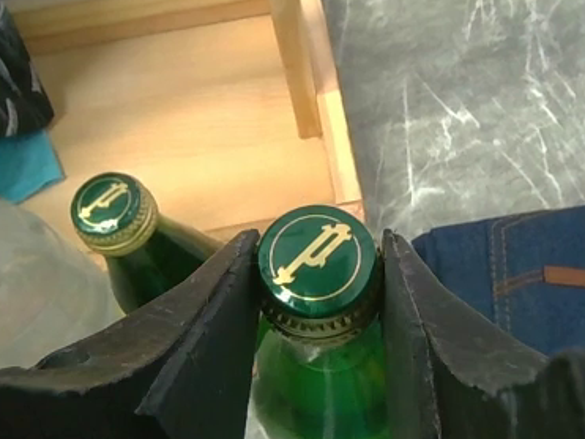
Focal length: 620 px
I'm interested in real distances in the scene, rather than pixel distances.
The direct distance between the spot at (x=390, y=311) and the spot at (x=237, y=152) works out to 13.1 inches.
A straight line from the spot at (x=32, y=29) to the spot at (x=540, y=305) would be 16.3 inches long.
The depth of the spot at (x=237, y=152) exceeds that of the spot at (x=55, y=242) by 6.9 inches.
